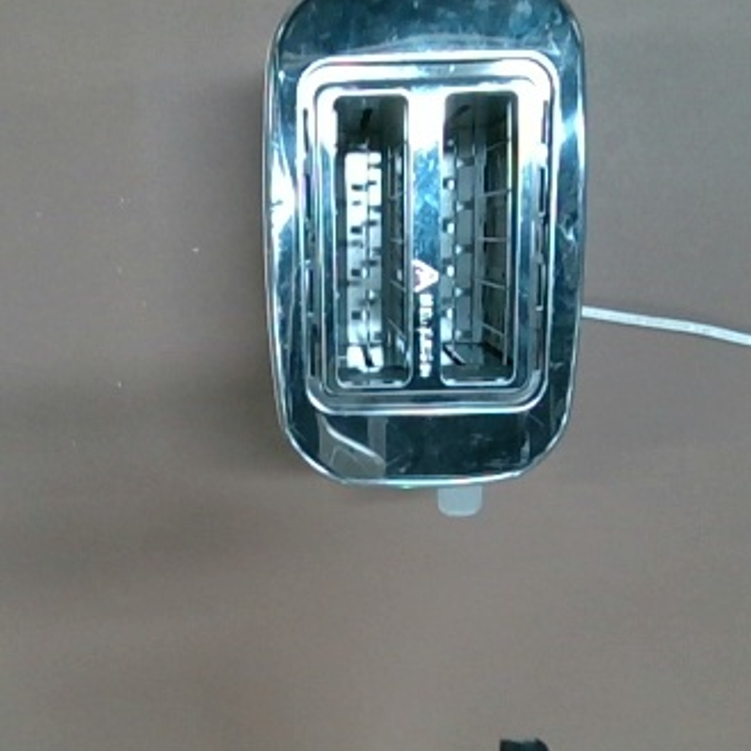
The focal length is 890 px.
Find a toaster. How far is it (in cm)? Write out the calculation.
Location: (425, 227)
Opposite edges: (265, 229), (583, 229)
Apparent size = 583 - 265 = 318 px
True size ≈ 15.4 cm
Depth = focal length · true size / apparent size = 890 · 15.4 / 318 = 43.1 cm
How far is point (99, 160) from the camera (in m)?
0.60
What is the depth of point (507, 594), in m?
0.65
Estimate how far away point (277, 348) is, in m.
0.45
